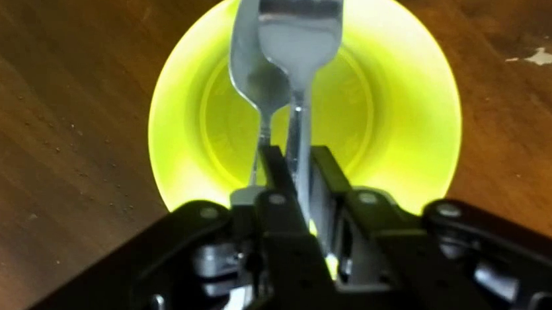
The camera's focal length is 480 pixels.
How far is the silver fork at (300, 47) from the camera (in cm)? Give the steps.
Actual size ≈ 2.5 cm
Edges: (260, 43), (335, 52)
Apparent size = sqrt((335 - 260)^2 + (52 - 43)^2) = 76 px
Depth = focal length * actual size / apparent size = 480 * 2.5 / 76 = 15.8 cm
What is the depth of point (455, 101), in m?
0.183
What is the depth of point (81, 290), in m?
0.093
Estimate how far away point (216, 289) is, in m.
0.122
